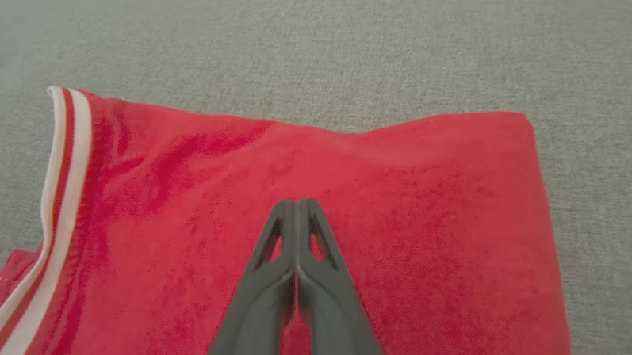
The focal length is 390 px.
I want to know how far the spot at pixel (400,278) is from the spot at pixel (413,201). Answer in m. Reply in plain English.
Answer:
The estimated distance from the spot at pixel (413,201) to the spot at pixel (400,278) is 0.030m.
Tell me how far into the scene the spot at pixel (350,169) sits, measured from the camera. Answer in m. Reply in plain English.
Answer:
The spot at pixel (350,169) lies at roughly 0.156m from the camera.
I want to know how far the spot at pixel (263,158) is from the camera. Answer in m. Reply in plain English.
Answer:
Looking through the camera, the spot at pixel (263,158) is about 0.169m away.
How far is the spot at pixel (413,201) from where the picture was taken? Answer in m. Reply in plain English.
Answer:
Looking through the camera, the spot at pixel (413,201) is about 0.143m away.
